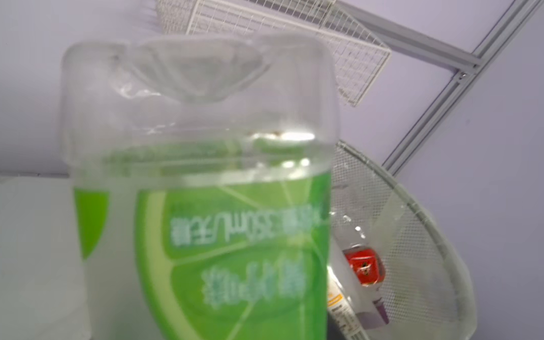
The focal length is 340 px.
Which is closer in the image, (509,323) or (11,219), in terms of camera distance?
(11,219)

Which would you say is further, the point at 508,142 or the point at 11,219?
the point at 508,142

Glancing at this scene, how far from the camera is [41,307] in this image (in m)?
0.414

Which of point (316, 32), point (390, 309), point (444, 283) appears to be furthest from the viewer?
point (316, 32)

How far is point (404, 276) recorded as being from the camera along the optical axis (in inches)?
16.14

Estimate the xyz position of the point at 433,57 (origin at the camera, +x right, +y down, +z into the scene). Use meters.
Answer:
(0.315, -0.216, 0.721)

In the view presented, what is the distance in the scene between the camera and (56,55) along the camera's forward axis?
1.402 ft

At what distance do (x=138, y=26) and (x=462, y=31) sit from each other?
0.636 meters

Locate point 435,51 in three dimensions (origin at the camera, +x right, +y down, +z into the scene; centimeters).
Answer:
(31.6, -22.4, 71.3)

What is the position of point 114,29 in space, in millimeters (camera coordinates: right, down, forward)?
(-223, -184, 437)

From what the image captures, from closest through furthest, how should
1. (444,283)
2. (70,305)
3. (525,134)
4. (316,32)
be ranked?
(444,283), (70,305), (316,32), (525,134)

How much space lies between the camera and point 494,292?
79.7 cm

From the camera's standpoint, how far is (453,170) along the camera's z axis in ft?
2.804

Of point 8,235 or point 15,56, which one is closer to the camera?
point 15,56

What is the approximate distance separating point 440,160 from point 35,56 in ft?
2.805

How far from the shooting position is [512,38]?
0.760m

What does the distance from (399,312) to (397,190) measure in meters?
0.122

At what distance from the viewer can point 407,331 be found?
14.71 inches

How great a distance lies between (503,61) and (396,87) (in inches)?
8.53

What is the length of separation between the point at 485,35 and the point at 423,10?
0.669 ft

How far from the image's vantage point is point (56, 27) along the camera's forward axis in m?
0.402

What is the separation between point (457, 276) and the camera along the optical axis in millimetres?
363

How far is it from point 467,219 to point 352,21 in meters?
0.505
